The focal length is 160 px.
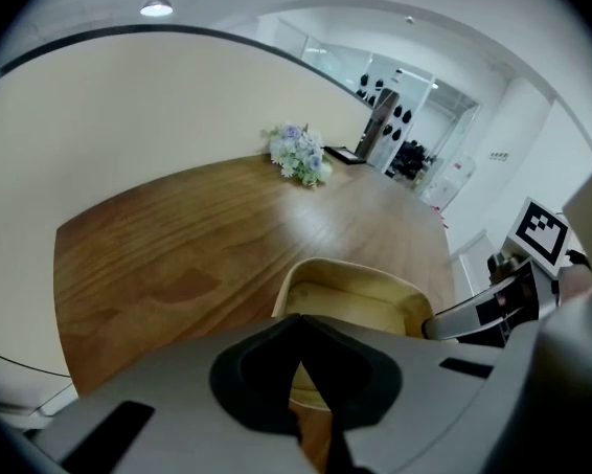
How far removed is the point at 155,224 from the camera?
17.9 cm

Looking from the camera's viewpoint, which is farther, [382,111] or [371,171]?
[382,111]

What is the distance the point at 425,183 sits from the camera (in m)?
2.603

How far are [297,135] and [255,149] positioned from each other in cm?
11.7

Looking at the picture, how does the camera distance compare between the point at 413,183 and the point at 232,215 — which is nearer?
the point at 232,215

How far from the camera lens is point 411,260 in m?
0.281

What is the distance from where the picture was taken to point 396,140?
2.412 meters

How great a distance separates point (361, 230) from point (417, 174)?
525.0cm

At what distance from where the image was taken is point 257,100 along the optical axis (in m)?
0.291

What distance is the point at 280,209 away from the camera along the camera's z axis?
0.270m

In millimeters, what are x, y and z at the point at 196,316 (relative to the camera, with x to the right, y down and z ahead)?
(-98, 78, 130)

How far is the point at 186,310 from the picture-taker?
0.430 ft

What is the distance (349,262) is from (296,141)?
0.314 meters

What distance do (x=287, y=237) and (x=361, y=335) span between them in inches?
6.97

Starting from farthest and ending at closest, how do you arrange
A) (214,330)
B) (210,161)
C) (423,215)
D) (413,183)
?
(413,183), (423,215), (210,161), (214,330)

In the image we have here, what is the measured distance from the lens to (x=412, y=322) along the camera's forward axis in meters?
0.147

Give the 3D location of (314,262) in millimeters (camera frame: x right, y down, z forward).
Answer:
(18, 24, 149)

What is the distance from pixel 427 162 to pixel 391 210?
5.081 metres

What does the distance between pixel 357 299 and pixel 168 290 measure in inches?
7.98

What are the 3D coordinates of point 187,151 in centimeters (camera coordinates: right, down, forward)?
(-21.5, -17.0, 25.5)

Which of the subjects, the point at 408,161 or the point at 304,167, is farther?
the point at 408,161

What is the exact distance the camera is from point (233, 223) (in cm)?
22.1

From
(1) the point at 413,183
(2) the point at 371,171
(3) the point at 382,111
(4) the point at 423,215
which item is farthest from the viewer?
(1) the point at 413,183
